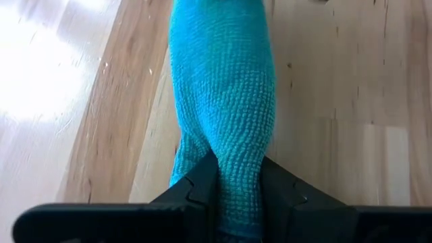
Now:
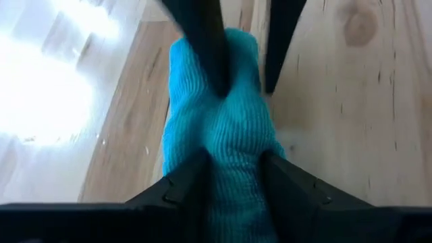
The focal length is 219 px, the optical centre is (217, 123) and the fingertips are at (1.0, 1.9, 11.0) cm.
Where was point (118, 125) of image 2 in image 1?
[120, 49]
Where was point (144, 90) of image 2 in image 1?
[146, 15]
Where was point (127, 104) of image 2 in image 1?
[129, 29]
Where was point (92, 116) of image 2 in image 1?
[93, 41]
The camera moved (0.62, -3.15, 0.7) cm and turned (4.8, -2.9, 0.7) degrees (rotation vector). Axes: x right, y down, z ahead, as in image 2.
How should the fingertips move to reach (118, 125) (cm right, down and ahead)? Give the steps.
Same point in image 1: (120, 49)
Lens distortion: small
With the camera's turn undone = (120, 49) rotated by (-4.8, 2.9, -0.7) degrees = (134, 71)
Disparity in y = 71 - 125 = -54 px
Pixels from centre = 71 - 123 = -52 px
Depth = (focal length × move down - pixels from centre × move ahead) / disparity = (219 × (-3.15) - (-52) × 0.7) / (-54) = (-689.85 - (-36.4)) / (-54) = -653.45 / (-54) = 12.1 cm
Right of the camera = (x - centre x) × depth / focal length = (118 - 217) × 12.1 / 219 = -5.5 cm
Down from the camera = (y - centre y) × depth / focal length = (125 - 123) × 12.1 / 219 = 0.1 cm
From the fingertips = (right, down, depth) - fingertips = (-5.5, 0.1, 12.1) - (1.0, 1.9, 11.0) = (-6.5, -1.8, 1.1) cm
Would closing now pinch that exact spot? no
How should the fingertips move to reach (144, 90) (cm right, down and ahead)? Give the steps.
Same point in image 1: (146, 15)
Lens distortion: small
With the camera's turn undone = (146, 15) rotated by (-4.8, 2.9, -0.7) degrees = (159, 39)
Disparity in y = 39 - 90 = -51 px
Pixels from centre = 39 - 123 = -84 px
Depth = (focal length × move down - pixels from centre × move ahead) / disparity = (219 × (-3.15) - (-84) × 0.7) / (-51) = (-689.85 - (-58.8)) / (-51) = -631.05 / (-51) = 12.4 cm
Right of the camera = (x - centre x) × depth / focal length = (144 - 217) × 12.4 / 219 = -4.1 cm
Down from the camera = (y - centre y) × depth / focal length = (90 - 123) × 12.4 / 219 = -1.9 cm
From the fingertips = (right, down, depth) - fingertips = (-4.1, -1.9, 12.4) - (1.0, 1.9, 11.0) = (-5.1, -3.8, 1.4) cm
Would closing now pinch that exact spot? no
